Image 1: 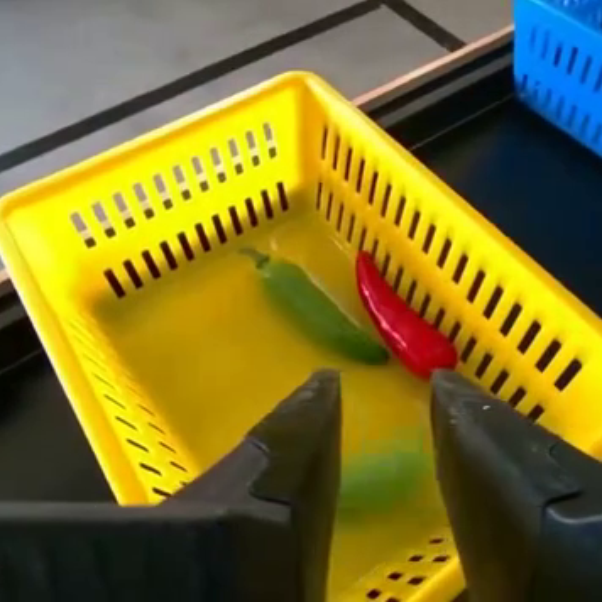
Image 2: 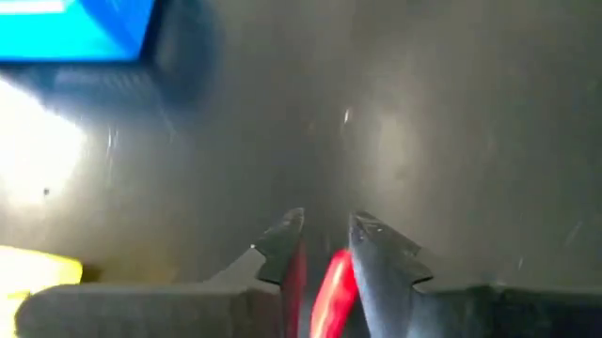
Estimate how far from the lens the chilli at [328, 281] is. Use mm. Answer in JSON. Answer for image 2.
{"answer_mm": 130}
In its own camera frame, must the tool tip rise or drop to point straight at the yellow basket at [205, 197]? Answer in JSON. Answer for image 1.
{"answer": "up"}
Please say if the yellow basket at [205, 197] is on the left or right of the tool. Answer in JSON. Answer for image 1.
{"answer": "left"}
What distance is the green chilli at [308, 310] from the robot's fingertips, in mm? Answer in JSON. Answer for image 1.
{"answer_mm": 86}
